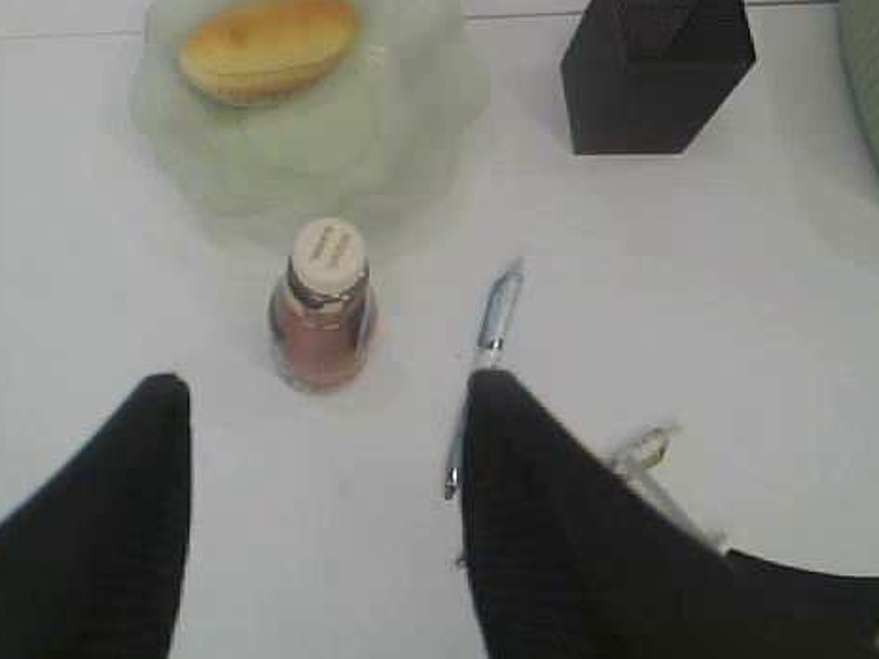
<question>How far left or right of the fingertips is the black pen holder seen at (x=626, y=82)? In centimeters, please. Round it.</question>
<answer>Right by 17 cm</answer>
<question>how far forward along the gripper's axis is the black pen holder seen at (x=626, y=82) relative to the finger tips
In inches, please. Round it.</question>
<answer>Around 16 in</answer>
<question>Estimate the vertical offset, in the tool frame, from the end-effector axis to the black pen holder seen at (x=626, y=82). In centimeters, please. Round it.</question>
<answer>Down by 6 cm</answer>
